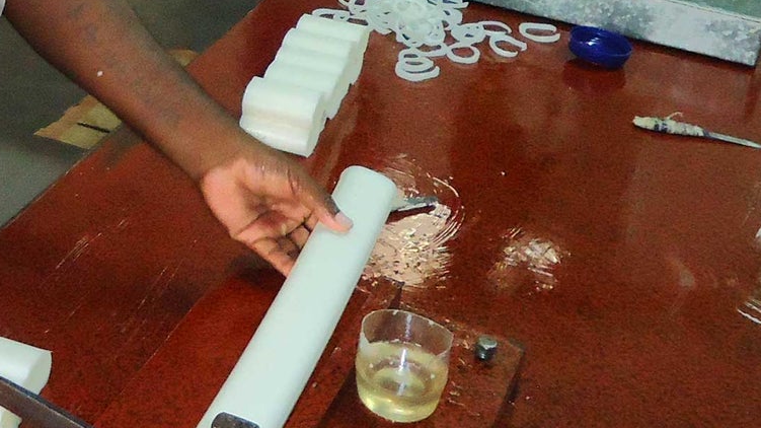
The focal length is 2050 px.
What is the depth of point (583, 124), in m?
2.547
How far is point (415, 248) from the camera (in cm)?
227.1
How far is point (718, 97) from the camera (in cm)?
262.8
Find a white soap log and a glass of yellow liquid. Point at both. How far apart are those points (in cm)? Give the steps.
White soap log: at (245, 395), depth ≈ 186.4 cm
Glass of yellow liquid: at (402, 363), depth ≈ 201.6 cm
Offset across the image ≈ 15.8 cm
Depth offset = 201.6 − 186.4 = 15.2 cm
Distance = √(offset across the image² + depth offset²) = √(15.8² + 15.2²) = 21.9 cm
